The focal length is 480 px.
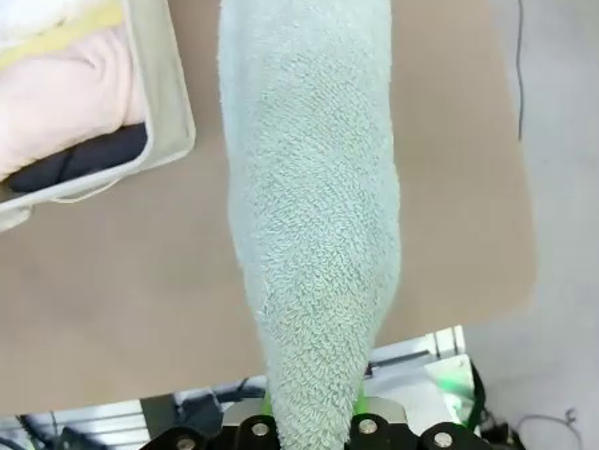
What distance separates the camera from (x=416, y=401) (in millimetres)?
680

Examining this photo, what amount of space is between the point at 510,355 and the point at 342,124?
5.538ft

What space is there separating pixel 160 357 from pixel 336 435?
0.528 metres

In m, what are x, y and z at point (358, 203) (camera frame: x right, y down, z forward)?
(0.015, -0.005, 0.122)

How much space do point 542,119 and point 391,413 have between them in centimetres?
155.7

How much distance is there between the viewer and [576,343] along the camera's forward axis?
1.555 metres

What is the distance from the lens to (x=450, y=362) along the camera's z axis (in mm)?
722

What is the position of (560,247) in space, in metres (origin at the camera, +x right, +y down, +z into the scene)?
(0.891, 0.076, 1.488)

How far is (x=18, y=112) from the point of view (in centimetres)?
37.6

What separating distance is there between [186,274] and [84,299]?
0.143 metres

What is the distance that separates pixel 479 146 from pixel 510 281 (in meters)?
0.171

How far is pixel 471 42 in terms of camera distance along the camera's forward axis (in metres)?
0.499

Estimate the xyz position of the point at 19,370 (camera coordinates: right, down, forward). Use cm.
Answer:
(-40.2, 20.5, 59.0)

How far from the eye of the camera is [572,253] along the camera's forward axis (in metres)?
1.491

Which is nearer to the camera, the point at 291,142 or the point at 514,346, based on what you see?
the point at 291,142

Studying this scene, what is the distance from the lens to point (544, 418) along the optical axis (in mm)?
1617

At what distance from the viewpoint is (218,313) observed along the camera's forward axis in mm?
565

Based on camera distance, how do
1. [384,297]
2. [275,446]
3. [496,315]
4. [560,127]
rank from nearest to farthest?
[275,446], [384,297], [496,315], [560,127]

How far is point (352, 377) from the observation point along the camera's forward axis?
10.6 cm

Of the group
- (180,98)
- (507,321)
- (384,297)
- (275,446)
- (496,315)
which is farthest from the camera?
(507,321)

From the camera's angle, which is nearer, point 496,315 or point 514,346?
point 496,315

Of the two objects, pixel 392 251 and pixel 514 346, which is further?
pixel 514 346

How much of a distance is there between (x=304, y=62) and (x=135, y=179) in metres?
0.444
